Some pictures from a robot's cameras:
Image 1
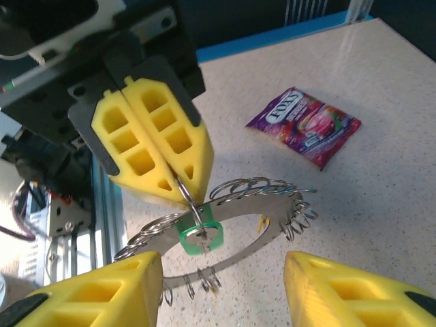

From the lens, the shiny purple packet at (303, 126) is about four hundred seventy-four millimetres away.
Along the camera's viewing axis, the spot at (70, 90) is one hundred thirty millimetres out.
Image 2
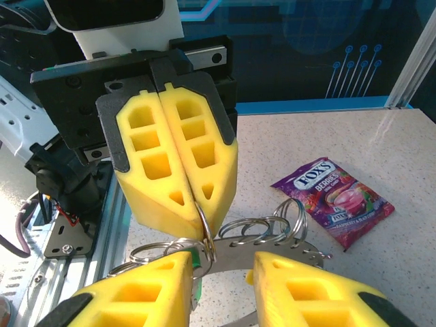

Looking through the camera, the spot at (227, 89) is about one hundred sixty millimetres away.
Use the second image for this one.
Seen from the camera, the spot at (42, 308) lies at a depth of three hundred forty-eight millimetres.
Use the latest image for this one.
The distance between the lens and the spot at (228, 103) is one hundred sixty-eight millimetres.
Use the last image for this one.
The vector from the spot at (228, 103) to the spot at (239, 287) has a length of two hundred ninety-four millimetres.
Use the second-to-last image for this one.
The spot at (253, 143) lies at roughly four hundred ninety-eight millimetres from the camera.
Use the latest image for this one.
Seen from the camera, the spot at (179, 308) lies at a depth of seventy-one millimetres.
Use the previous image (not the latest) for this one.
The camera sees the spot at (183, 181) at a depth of one hundred twenty-three millimetres.
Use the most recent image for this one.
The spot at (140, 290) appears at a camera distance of seventy-two millimetres.
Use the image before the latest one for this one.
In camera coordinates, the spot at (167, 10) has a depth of one hundred forty millimetres.
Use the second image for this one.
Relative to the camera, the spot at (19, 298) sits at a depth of three hundred fifty-seven millimetres.
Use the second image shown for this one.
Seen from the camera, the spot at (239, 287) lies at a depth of three hundred seventy-three millimetres.
